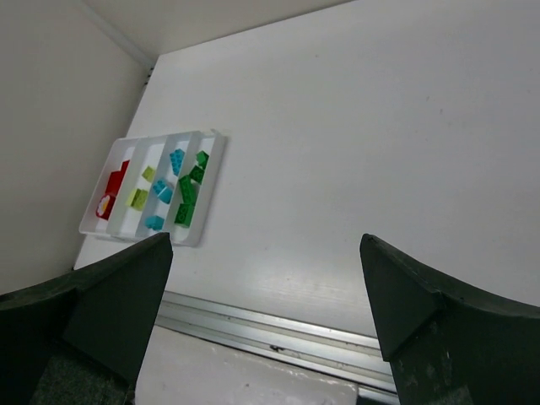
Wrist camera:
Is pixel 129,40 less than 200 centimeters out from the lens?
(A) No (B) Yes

B

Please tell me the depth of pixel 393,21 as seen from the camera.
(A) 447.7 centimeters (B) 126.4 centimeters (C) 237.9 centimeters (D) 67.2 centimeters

D

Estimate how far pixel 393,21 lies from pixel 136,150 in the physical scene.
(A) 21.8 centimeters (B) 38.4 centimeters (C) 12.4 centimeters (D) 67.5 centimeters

D

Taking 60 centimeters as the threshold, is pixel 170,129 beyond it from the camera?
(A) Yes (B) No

A

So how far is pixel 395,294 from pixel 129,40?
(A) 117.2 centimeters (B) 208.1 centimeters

A

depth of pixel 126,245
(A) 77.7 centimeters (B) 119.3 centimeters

A

